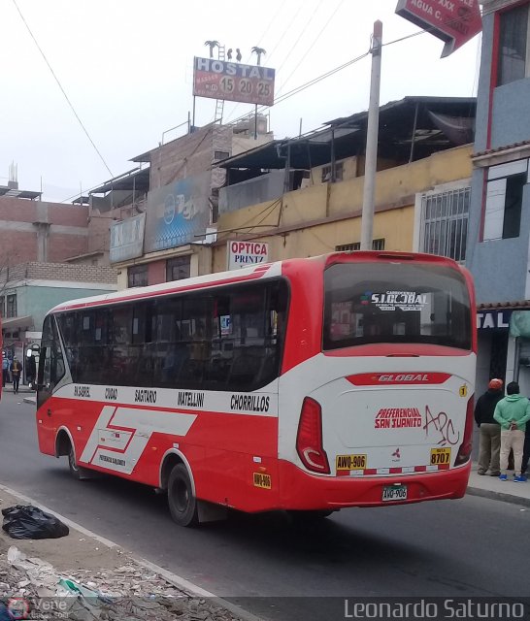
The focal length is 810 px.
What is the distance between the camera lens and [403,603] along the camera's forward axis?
677cm

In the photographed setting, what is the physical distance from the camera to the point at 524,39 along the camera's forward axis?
53.4 feet

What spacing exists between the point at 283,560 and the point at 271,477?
109cm

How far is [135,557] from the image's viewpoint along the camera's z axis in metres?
7.59

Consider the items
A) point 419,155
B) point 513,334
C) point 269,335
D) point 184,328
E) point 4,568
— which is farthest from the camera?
point 419,155

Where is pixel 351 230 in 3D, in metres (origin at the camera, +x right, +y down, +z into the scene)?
(2.22, -2.04, 20.59)

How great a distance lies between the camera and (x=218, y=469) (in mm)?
8828

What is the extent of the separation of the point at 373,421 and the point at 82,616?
11.2 ft

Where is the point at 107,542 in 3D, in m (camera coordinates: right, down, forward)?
(-1.60, 2.36, 8.19)

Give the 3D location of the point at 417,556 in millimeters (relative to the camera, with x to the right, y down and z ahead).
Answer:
(1611, 2592, 8500)

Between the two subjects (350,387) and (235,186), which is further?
(235,186)

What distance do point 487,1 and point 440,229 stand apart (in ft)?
15.9

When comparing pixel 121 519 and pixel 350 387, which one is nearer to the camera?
pixel 350 387

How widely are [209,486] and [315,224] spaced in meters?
13.7

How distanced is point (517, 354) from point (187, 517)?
843cm

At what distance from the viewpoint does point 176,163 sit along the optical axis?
37.7 meters

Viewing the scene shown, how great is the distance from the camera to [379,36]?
15.1 m

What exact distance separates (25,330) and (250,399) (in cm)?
3996

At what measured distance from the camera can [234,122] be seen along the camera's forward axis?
119ft

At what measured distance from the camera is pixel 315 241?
2197 centimetres

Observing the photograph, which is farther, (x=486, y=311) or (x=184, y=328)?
(x=486, y=311)

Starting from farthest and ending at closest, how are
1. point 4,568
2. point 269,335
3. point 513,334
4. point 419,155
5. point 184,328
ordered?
point 419,155 → point 513,334 → point 184,328 → point 269,335 → point 4,568

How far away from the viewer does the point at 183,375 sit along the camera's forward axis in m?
9.70
